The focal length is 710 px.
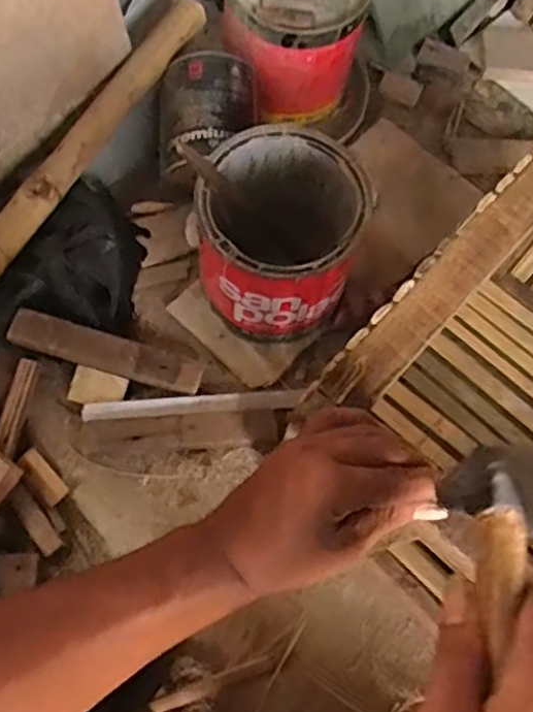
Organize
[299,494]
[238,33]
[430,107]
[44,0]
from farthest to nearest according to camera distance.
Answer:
1. [430,107]
2. [238,33]
3. [44,0]
4. [299,494]

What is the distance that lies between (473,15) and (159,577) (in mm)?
807

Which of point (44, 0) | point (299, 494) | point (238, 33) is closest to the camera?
point (299, 494)

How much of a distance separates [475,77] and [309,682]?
704mm

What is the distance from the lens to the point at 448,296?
0.464 meters

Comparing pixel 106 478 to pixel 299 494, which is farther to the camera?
pixel 106 478

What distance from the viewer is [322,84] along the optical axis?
0.787 m

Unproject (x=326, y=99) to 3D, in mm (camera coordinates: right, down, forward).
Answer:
(70, -299, 819)

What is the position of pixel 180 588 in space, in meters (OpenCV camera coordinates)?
(-0.042, 0.115, 0.353)

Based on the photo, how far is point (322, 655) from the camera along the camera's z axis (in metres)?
0.633

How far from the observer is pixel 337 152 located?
624mm

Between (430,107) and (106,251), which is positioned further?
(430,107)

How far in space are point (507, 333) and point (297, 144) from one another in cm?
27.8

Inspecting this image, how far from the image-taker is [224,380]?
0.722m

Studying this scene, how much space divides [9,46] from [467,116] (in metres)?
0.520

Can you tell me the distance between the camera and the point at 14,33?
2.071ft

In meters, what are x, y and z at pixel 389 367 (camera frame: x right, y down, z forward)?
(0.076, 0.007, 0.445)

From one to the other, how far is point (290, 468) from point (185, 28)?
55.2 centimetres

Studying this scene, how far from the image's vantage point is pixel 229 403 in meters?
0.694

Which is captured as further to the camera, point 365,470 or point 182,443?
point 182,443

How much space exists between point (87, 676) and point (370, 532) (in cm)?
16.3

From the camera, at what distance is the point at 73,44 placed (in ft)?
2.234

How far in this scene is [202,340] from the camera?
2.380ft
